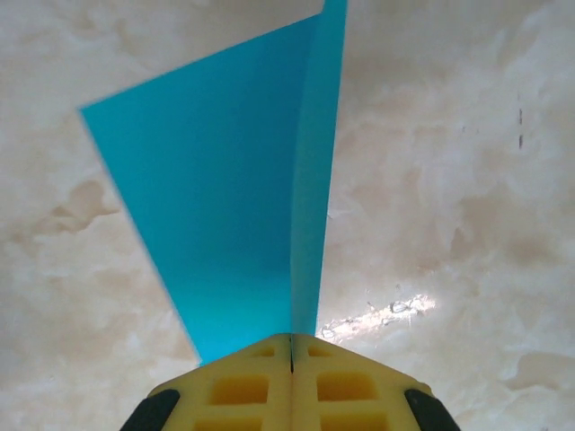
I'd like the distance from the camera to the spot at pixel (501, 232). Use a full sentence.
From where the picture was taken, the spot at pixel (501, 232) is about 8.3 inches away.
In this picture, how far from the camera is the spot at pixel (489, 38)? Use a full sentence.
The spot at pixel (489, 38) has a depth from the camera of 7.6 inches.
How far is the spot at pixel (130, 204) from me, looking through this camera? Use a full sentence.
Measured from the camera, the spot at pixel (130, 204) is 8.8 inches away.
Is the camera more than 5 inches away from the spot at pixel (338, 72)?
Yes.
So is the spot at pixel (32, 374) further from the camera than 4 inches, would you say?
Yes.
